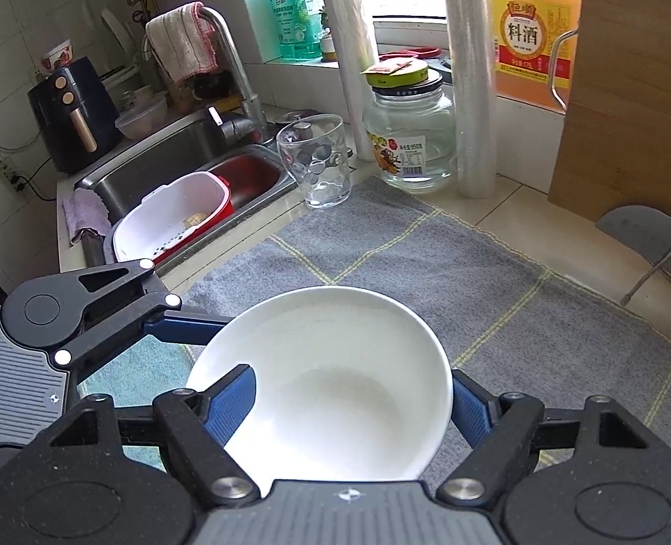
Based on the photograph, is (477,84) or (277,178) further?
(277,178)

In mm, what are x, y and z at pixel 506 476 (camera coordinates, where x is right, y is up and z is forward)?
(30, -36, 59)

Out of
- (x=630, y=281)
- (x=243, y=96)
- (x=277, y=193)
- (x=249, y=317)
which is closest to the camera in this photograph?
(x=249, y=317)

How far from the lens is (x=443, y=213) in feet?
1.389

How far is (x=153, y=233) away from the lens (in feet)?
2.067

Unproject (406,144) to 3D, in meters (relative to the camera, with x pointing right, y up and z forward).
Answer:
(0.078, 0.143, 0.418)

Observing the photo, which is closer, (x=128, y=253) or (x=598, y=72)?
(x=598, y=72)

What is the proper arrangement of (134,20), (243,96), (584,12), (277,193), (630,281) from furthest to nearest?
1. (134,20)
2. (243,96)
3. (277,193)
4. (630,281)
5. (584,12)

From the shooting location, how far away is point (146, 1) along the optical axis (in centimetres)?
102.5

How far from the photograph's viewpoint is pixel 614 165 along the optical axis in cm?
26.1

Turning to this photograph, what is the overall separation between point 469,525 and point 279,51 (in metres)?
0.887

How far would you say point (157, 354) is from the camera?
14.37 inches

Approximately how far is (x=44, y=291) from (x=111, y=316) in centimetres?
3.6

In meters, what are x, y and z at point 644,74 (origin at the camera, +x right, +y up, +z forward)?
(0.244, 0.161, 0.210)

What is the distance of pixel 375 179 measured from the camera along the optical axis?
50.0cm

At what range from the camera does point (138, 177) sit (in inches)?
36.15

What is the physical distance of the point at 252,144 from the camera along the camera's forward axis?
688 millimetres

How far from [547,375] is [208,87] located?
97.3 cm

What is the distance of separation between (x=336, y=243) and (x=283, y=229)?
75 millimetres

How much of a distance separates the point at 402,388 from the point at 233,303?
0.916 feet

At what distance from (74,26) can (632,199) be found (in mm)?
1893

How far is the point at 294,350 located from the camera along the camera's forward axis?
0.539 ft

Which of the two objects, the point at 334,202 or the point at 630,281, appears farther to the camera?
the point at 334,202
